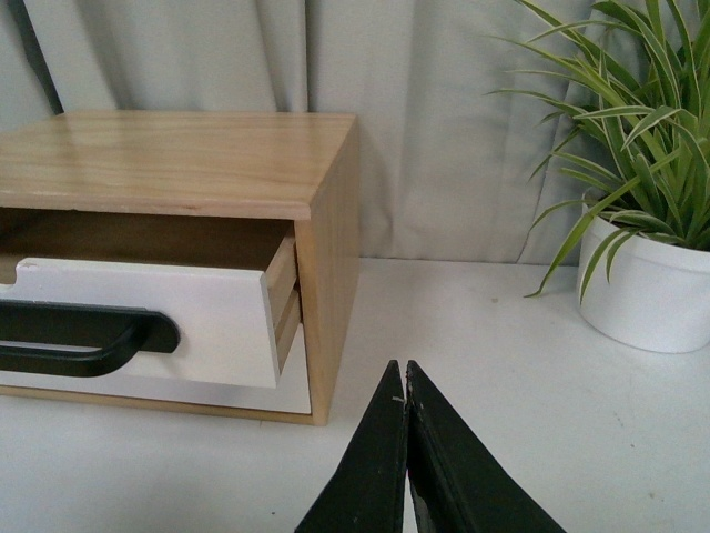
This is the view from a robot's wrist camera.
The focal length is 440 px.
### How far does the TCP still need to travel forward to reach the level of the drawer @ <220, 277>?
Approximately 11.9 cm.

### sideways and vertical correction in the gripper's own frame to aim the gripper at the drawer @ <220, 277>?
7.8 cm left / 4.6 cm down.

